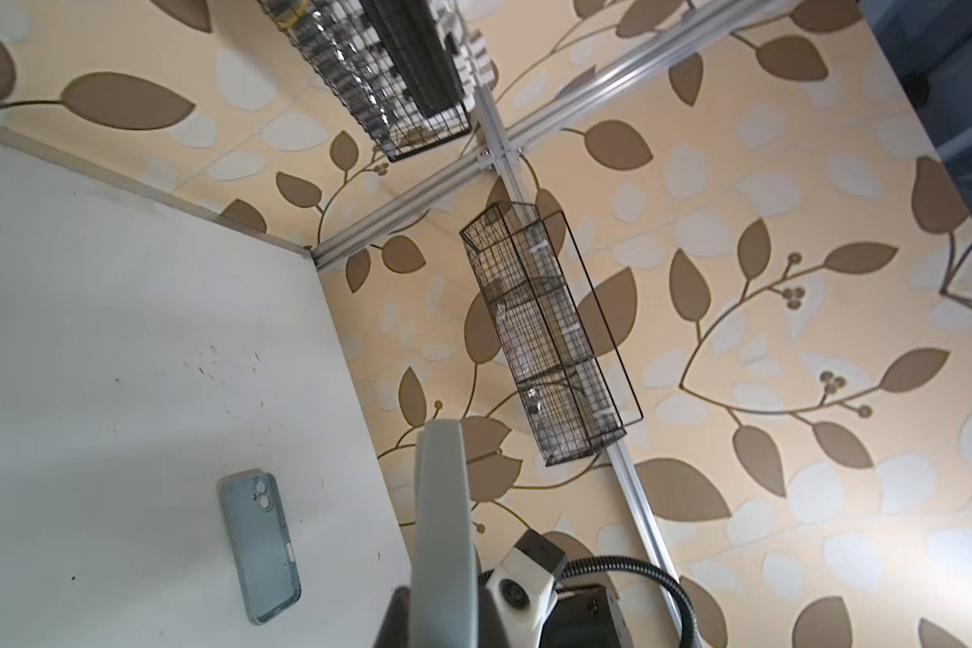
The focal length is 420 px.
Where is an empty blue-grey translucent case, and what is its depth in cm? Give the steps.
Pixel: (262, 546)
Opposite edges: (232, 552), (289, 539)
Size in the image = √((289 − 232)² + (552 − 539)²) = 58 px
Physical size ≈ 7.1 cm
Distance from the camera = focal length × physical size / size in the image = 420 × 7.1 / 58 = 51.4 cm
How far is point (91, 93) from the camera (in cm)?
42.4
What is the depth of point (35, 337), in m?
0.37
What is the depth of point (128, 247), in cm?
48.0
